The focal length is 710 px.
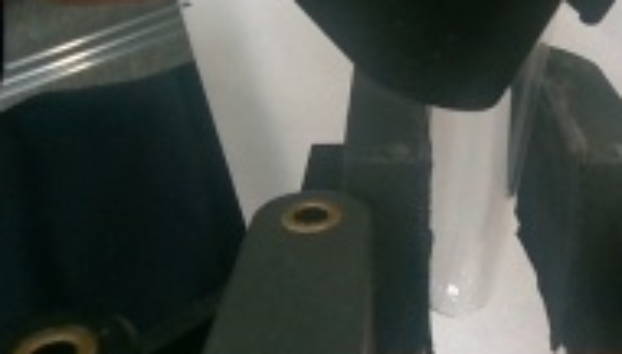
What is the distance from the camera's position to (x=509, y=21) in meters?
0.058

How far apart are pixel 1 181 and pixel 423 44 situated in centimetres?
29.8

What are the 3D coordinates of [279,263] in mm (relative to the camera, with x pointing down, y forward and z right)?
(8, 68, -3)

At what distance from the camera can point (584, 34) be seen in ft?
0.786

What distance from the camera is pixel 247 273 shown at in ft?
0.219

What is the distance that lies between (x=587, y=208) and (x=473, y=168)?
0.019 metres

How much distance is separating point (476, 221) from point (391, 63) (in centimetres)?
3.9

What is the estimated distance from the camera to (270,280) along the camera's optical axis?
0.066 m

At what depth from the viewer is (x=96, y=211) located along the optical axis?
1.032 ft

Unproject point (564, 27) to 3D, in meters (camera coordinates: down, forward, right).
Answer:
(-0.054, 0.245, 0.092)

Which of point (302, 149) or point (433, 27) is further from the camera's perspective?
point (302, 149)

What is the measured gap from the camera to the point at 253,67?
10.62 inches

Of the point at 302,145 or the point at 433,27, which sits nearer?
the point at 433,27

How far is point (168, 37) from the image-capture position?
1.307 m

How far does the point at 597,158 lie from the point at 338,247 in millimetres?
29

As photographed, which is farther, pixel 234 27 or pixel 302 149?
pixel 234 27

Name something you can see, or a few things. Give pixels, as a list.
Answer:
- clear glass test tube (469,254)

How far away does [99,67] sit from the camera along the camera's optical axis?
4.258 ft
